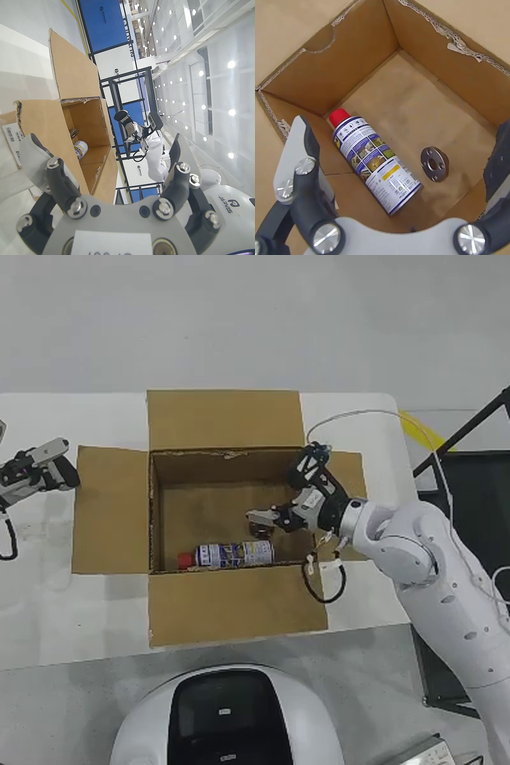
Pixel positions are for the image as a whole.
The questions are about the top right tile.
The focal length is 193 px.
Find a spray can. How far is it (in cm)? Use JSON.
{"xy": [376, 165], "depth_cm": 28.4}
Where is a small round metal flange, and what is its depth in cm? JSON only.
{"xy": [434, 164], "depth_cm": 30.5}
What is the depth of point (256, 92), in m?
0.251
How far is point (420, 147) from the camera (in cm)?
34.6
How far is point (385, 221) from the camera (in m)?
0.266
